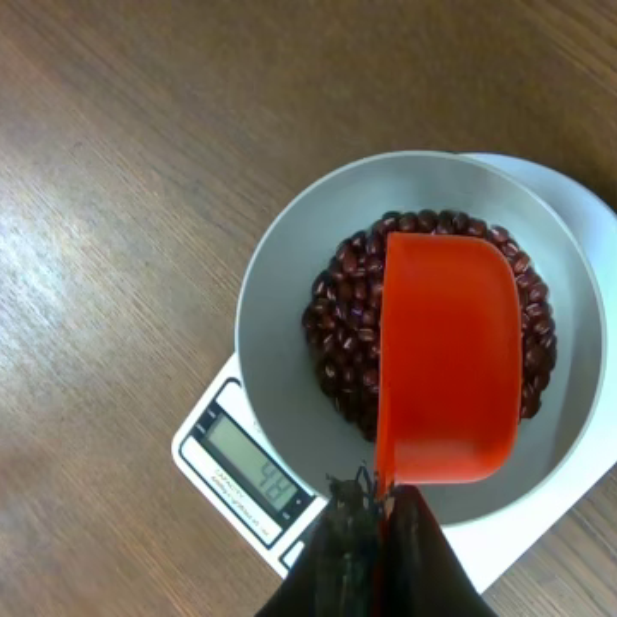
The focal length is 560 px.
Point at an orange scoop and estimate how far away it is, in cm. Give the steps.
Location: (449, 348)
Edge pixels: (445, 481), (456, 237)
Span in the image = sqrt((456 - 445)**2 + (481 - 237)**2) = 244 px
Real span ~ 5.3 cm
Distance = focal length * real span / span in the image = 560 * 5.3 / 244 = 12.2 cm
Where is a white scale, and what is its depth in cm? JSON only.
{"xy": [225, 456], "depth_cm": 26.8}
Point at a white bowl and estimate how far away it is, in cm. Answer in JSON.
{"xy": [400, 180], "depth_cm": 19.0}
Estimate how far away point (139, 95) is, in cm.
30.0
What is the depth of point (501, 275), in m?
0.121
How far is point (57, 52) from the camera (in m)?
0.313
